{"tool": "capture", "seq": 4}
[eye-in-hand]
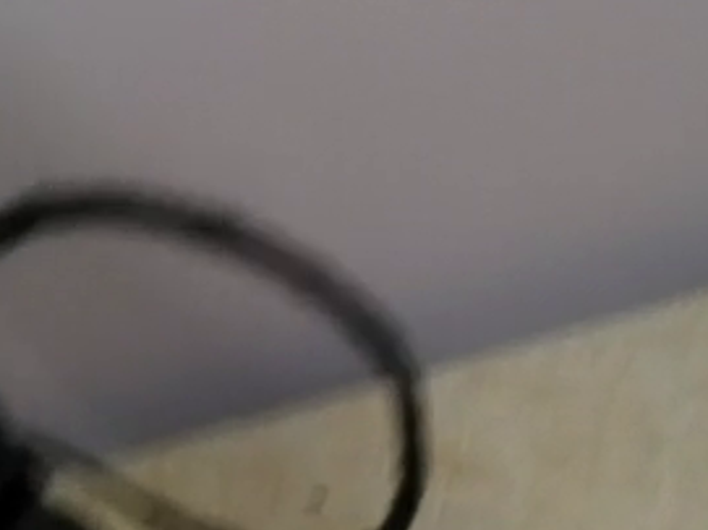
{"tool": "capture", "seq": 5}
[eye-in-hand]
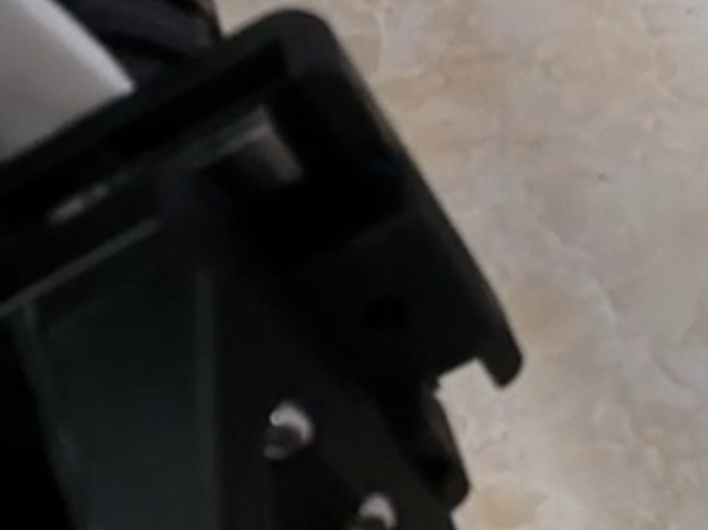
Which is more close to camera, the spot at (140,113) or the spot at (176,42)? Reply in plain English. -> Closer: the spot at (140,113)
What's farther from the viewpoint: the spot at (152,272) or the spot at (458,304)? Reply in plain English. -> The farther one is the spot at (458,304).
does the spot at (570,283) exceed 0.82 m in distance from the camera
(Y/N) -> N
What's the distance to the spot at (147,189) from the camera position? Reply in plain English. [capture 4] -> Estimated at 0.764 m.
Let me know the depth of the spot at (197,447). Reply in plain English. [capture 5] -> Depth: 0.122 m.
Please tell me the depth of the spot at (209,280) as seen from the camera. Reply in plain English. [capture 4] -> Roughly 0.803 m from the viewpoint.
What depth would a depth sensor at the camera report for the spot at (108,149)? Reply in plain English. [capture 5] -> Its depth is about 0.151 m.
